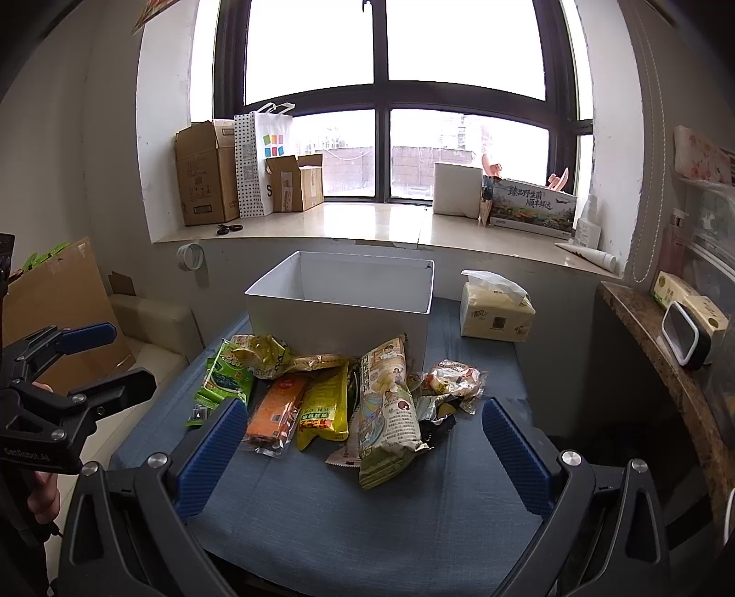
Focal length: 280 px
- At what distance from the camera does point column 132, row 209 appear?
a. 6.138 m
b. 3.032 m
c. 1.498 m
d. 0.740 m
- d
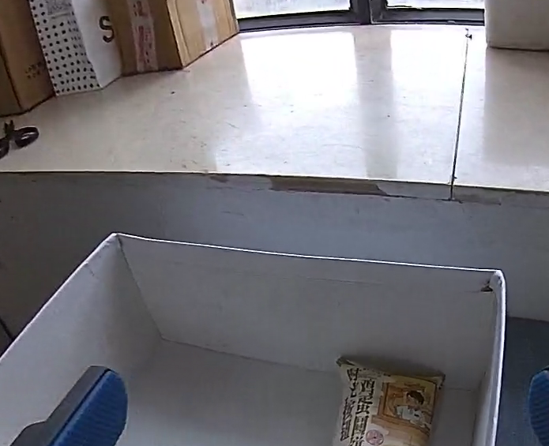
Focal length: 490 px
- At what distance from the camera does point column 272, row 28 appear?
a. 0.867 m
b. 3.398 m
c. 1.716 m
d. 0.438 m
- a
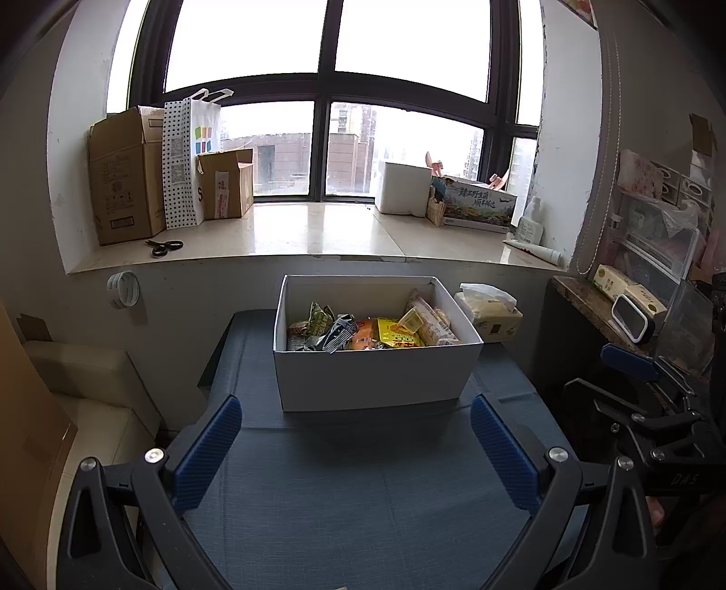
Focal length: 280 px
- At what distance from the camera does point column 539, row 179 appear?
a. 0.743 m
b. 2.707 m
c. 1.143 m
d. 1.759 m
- a
